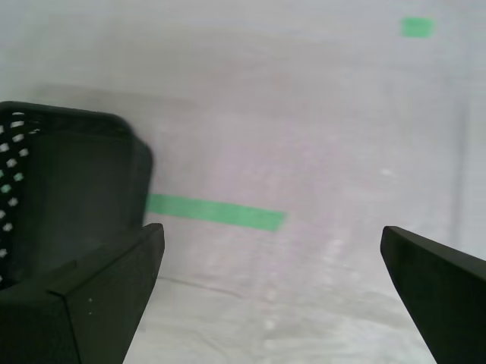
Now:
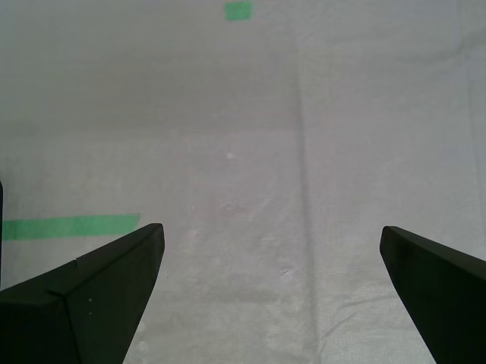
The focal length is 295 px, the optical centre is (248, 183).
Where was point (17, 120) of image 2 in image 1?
[180, 97]
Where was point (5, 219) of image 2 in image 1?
[153, 192]
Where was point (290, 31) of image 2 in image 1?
[466, 58]
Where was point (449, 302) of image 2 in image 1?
on the gripper
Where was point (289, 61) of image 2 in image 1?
[460, 88]
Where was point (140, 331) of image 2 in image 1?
[267, 328]
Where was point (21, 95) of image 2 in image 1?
[187, 75]
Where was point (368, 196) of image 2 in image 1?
out of view
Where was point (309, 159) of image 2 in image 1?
[464, 192]
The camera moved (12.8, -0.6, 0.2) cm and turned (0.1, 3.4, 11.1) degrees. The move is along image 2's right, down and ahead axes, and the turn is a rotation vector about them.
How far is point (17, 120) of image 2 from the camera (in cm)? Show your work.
In image 1: (180, 97)
Lens distortion: small
Corrected for the turn = (180, 97) rotated by (-0.1, -3.4, -11.1) degrees = (146, 113)
Parallax in x = 146 − 17 = 129 px
Pixels from centre = 146 − 248 = -102 px
Depth = (focal length × move right − pixels from centre × move ahead) / parallax = (295 × 12.8 − (-102) × 0.2) / 129 = (3776 − (-20.4)) / 129 = 3796.4 / 129 = 29.4 cm
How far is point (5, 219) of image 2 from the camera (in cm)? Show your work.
In image 1: (153, 192)
Lens distortion: small
Corrected for the turn = (153, 192) rotated by (-0.1, -3.4, -11.1) degrees = (137, 213)
Parallax in x = 137 − 5 = 132 px
Pixels from centre = 137 − 248 = -111 px
Depth = (focal length × move right − pixels from centre × move ahead) / parallax = (295 × 12.8 − (-111) × 0.2) / 132 = (3776 − (-22.2)) / 132 = 3798.2 / 132 = 28.8 cm
